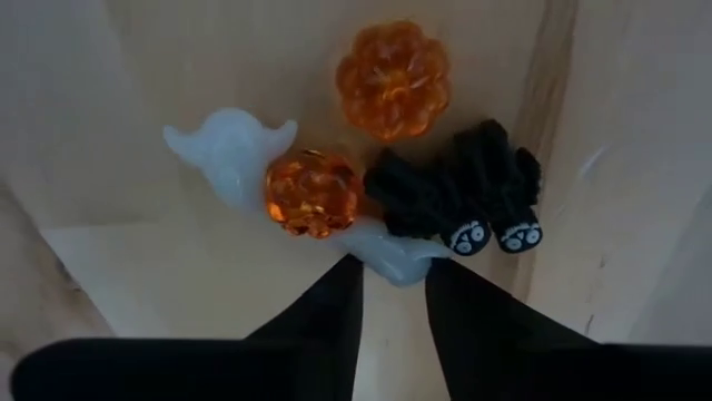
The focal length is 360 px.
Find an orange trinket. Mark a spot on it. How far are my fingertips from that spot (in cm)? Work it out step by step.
Where the fingertips would meet: pixel (394, 263), depth ≈ 10.9 cm
Orange trinket: pixel (392, 72), depth ≈ 6.5 cm
Ahead = object depth - fingertip depth = 6.5 - 10.9 = -4.4 cm
Right of the fingertips ≈ -0.5 cm
Down from the fingertips ≈ -4.2 cm
Total distance = √(ahead² + right² + down²) = √((-4.4)² + (-0.5)² + (-4.2)²) = 6.1 cm
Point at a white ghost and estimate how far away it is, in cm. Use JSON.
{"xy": [234, 146], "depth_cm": 7.7}
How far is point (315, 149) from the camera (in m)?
0.080
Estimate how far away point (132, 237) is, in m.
0.094
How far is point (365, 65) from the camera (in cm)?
6.5
